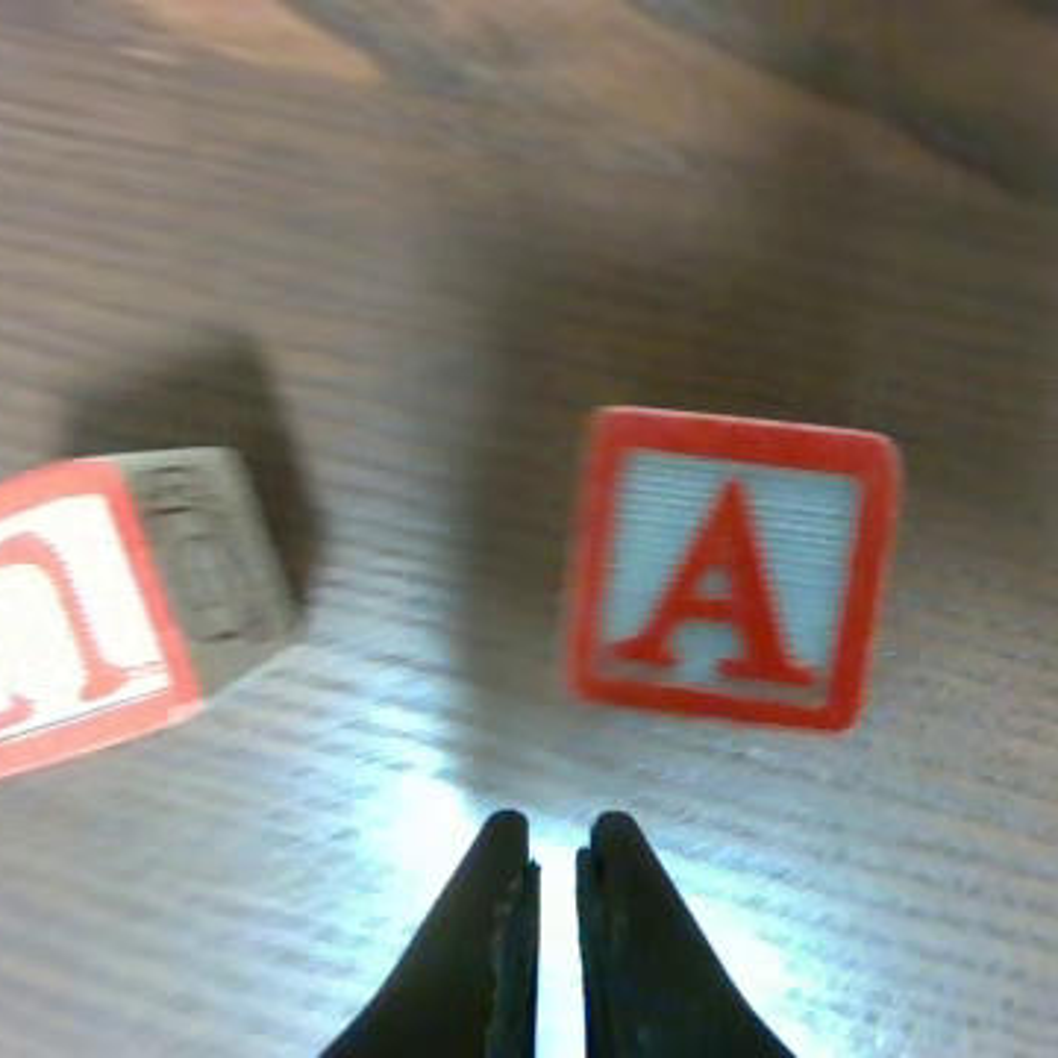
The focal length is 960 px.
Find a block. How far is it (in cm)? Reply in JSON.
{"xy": [736, 509], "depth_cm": 9.2}
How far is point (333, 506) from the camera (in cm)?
12.9
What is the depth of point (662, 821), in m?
0.128
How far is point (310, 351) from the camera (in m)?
0.127
